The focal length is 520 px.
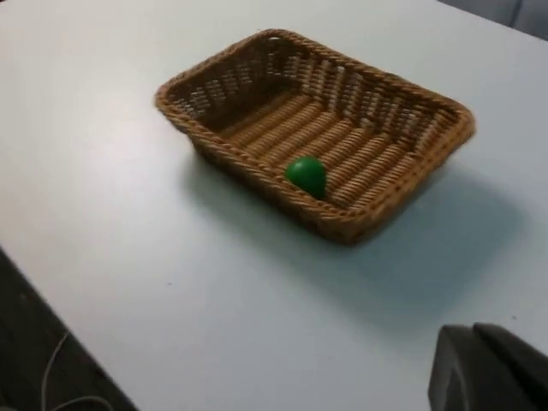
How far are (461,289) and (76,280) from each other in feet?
1.12

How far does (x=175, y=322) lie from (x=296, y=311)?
103 mm

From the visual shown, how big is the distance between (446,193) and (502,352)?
1.469 feet

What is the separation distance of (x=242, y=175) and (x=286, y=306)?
150mm

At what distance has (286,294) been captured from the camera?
1.496 ft

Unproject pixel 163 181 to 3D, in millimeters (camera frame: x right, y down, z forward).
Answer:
(-118, -41, 561)

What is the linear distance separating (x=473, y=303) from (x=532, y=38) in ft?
1.51

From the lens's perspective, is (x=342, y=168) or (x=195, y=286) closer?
(x=195, y=286)

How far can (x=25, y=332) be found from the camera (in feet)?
4.17

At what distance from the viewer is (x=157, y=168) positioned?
57.6cm

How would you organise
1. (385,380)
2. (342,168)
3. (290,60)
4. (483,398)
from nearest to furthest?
1. (483,398)
2. (385,380)
3. (342,168)
4. (290,60)

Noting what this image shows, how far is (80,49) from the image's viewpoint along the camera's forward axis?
753 millimetres

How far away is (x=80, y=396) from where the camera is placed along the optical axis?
3.792 feet

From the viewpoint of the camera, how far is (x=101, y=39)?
0.77 meters

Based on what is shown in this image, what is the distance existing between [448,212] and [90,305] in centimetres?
34.5

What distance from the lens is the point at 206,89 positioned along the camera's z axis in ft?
1.95

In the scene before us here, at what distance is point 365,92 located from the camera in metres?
0.57

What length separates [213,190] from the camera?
0.55m

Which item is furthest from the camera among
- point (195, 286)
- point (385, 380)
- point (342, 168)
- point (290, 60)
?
point (290, 60)

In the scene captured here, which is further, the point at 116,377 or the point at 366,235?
the point at 366,235

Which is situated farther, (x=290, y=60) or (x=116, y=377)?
(x=290, y=60)

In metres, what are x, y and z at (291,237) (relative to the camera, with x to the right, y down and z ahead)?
(0.018, 0.017, 0.500)

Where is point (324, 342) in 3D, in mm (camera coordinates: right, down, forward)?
(42, 99, 424)
